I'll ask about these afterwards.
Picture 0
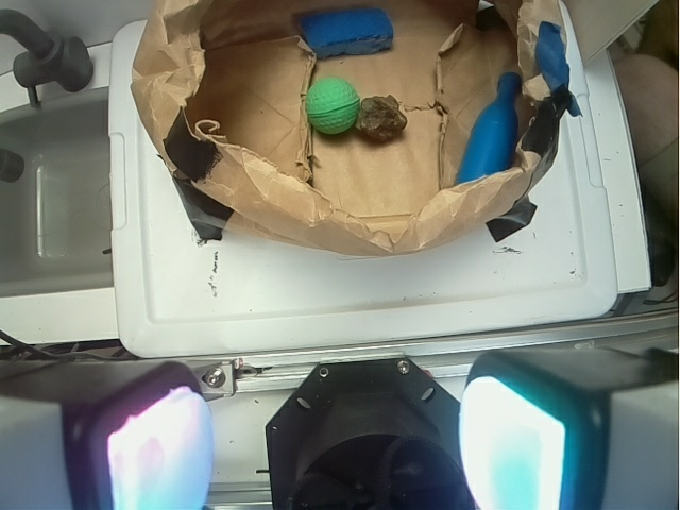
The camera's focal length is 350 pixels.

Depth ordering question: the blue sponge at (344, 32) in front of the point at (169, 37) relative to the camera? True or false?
False
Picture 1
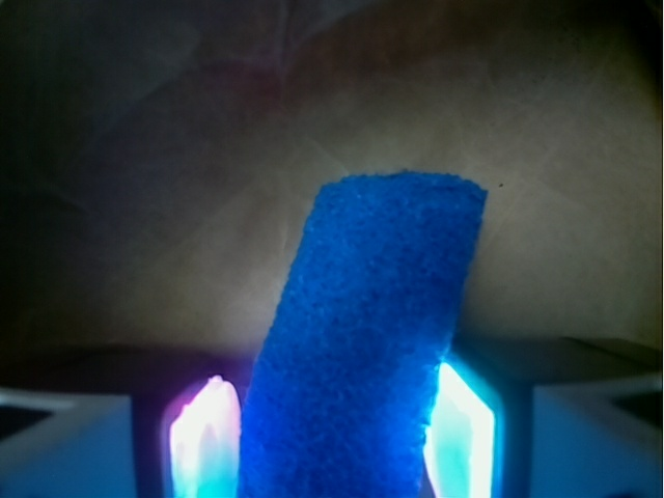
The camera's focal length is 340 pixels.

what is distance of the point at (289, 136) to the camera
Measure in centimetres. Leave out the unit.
7.7
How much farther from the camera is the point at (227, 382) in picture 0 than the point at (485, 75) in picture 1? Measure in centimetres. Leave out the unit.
19.8
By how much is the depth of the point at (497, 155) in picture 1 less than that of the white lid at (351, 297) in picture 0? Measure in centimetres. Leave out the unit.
20.7
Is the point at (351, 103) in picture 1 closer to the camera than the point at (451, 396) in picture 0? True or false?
True
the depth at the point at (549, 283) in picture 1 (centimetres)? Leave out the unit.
6.5
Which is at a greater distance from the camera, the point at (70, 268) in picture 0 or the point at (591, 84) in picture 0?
point at (70, 268) in picture 0
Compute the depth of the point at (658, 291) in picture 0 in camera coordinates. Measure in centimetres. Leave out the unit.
27.1
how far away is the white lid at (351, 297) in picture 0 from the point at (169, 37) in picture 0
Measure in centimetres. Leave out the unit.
20.8
